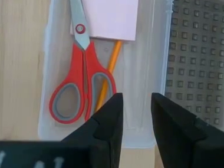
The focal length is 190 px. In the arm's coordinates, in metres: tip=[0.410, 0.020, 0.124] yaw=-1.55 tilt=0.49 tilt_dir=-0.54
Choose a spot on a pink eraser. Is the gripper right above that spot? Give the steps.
Pink eraser: pixel (107, 3)
Where the gripper would land: (97, 92)
Offset right in the picture ≈ 0.010 m
Offset up in the picture ≈ 0.104 m
Picture right, in the arm's axes = (cos(yaw), sin(yaw)) = (cos(-1.55), sin(-1.55)) = (0.021, -1.000)
Picture up, in the arm's axes = (-sin(yaw), cos(yaw)) = (1.000, 0.021)
Move = offset right × picture right + offset up × picture up = 0.010 × (0.021, -1.000) + 0.104 × (1.000, 0.021) = (0.104, -0.008) m
Target = tip + move = (0.410, 0.020) + (0.104, -0.008) = (0.514, 0.012) m
Length of the move = √(0.104² + (-0.008)²) = 0.104 m
Lined up (within 0.02 m)? 0.104 ≥ 0.02, so no
